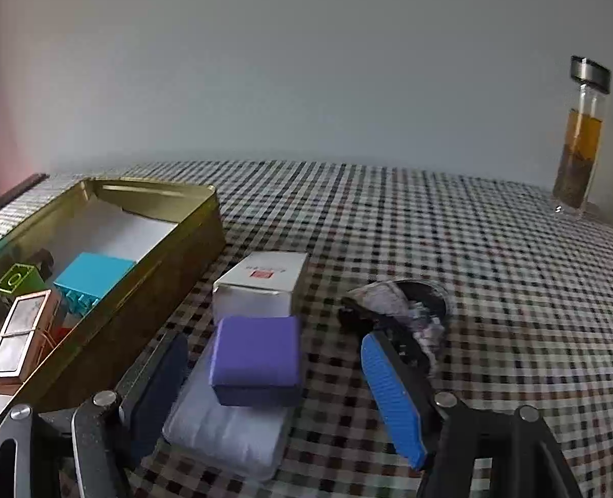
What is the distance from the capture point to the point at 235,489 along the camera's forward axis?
0.361ft

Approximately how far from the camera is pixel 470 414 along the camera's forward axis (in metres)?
0.066

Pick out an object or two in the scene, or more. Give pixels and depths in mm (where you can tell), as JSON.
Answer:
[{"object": "white carton", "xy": [262, 285], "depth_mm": 152}, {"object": "glass bottle", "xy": [580, 143]}, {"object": "tin", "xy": [148, 305], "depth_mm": 174}, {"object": "purple block", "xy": [257, 356], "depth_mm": 124}, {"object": "clear flat case", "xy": [224, 433]}]

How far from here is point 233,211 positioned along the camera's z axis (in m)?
0.313

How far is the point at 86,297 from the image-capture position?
6.40 inches

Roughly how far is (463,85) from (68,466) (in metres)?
0.517

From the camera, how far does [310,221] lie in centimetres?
29.4

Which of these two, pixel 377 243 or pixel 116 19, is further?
pixel 116 19

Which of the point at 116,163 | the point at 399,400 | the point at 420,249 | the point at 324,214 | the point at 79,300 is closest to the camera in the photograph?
the point at 399,400

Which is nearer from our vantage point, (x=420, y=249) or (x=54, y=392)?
(x=54, y=392)

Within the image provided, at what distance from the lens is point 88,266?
0.602 feet

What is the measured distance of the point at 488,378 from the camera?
0.505 ft

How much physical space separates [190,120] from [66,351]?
1.313ft

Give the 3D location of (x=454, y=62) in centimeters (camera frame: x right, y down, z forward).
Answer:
(19.3, -23.3, 31.2)

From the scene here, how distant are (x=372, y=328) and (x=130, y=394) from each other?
5.11 inches

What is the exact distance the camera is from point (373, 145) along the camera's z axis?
0.400 meters

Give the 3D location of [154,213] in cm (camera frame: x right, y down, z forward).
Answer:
(-15.0, -3.5, 28.2)

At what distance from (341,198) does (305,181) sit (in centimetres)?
5.8
